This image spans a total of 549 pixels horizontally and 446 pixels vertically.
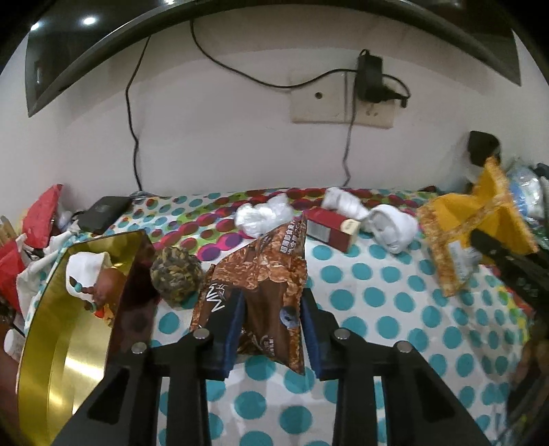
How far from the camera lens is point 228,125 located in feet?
0.95

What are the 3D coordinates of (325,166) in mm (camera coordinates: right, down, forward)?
(90, -117, 329)

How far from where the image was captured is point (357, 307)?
177 millimetres

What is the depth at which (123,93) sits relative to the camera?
0.23m

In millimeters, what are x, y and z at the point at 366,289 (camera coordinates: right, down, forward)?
(96, 52, 191)

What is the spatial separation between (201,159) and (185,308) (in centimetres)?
24.9

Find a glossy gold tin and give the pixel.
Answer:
(65, 343)

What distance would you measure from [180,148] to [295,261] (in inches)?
11.56

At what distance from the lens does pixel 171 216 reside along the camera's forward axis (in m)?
0.32

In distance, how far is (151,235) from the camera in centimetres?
28.4

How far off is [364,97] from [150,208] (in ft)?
1.28

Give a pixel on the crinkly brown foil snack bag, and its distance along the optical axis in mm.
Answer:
(264, 285), 137 mm

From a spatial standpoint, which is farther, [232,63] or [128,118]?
[128,118]

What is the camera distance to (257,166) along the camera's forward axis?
33.5cm

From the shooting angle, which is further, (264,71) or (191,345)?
(264,71)

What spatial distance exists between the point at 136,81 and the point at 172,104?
0.300 ft

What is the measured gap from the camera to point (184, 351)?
0.06 m

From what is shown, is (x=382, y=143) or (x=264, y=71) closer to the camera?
(x=264, y=71)

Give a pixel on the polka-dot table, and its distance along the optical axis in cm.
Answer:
(377, 309), 17.1 cm

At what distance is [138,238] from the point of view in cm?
20.6
